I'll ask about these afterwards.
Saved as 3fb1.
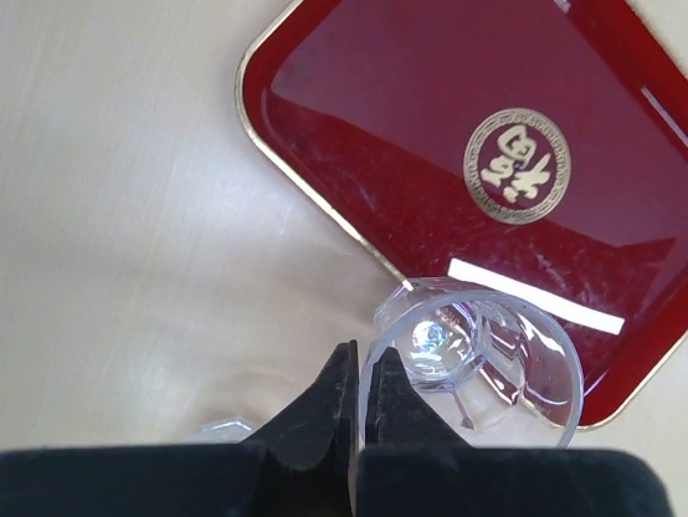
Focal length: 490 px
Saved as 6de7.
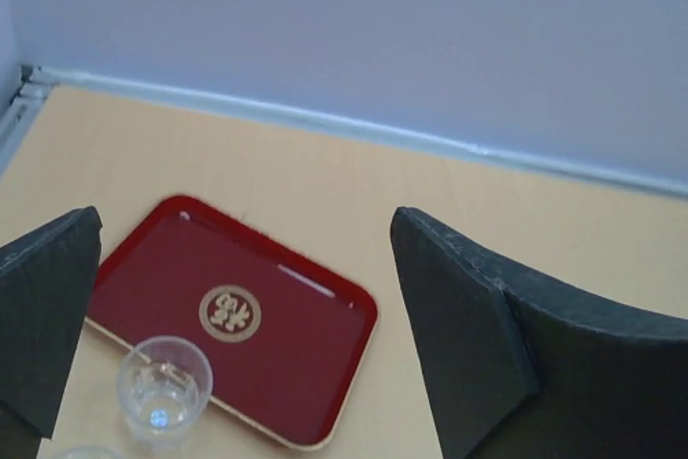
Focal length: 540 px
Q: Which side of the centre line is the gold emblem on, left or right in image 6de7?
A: left
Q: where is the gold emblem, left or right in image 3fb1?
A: right
